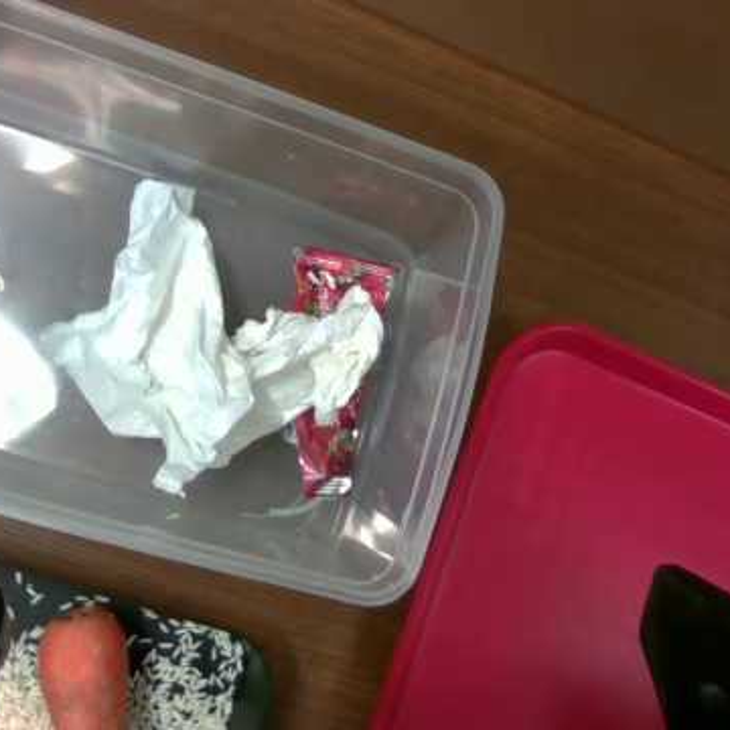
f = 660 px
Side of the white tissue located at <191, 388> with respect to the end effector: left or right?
Relative to the gripper, the white tissue located at <191, 388> is on the left.
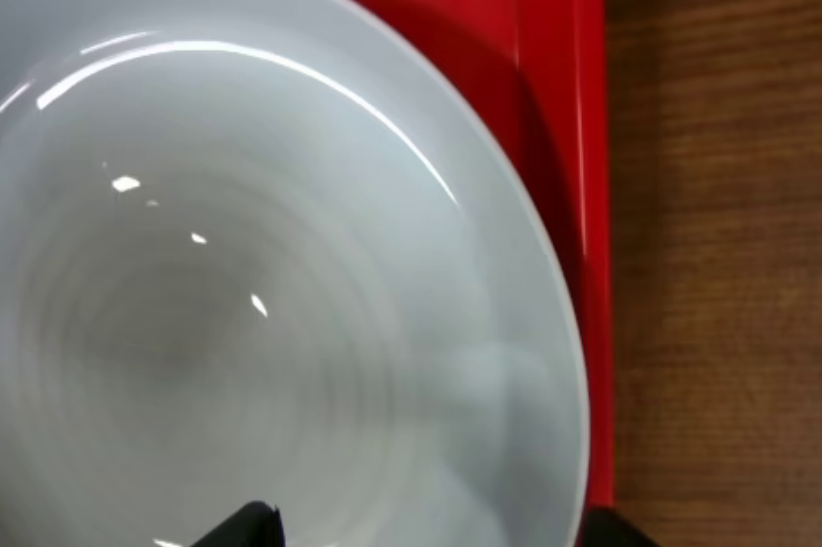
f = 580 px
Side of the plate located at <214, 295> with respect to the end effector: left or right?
Relative to the gripper, the plate located at <214, 295> is on the left.
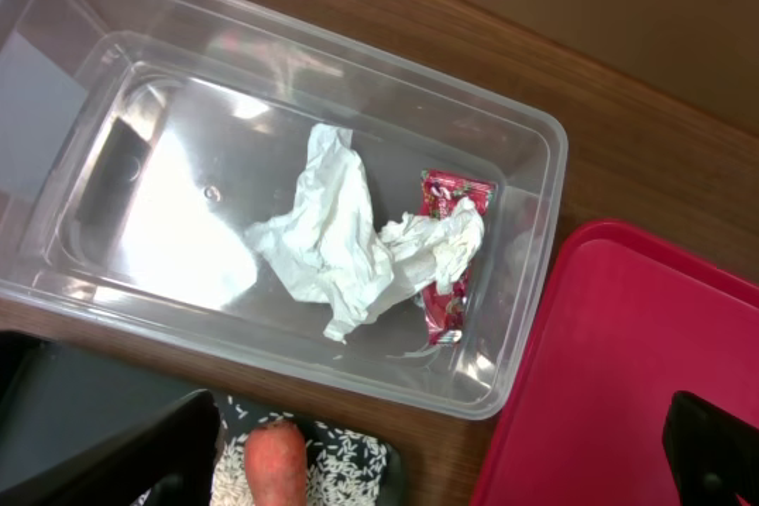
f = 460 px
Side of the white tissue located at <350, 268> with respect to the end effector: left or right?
Relative to the gripper, the white tissue located at <350, 268> is on the left.
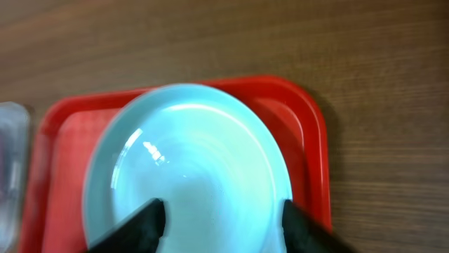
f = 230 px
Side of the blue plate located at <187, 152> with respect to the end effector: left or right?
Relative to the gripper, the blue plate located at <187, 152> is on the left.
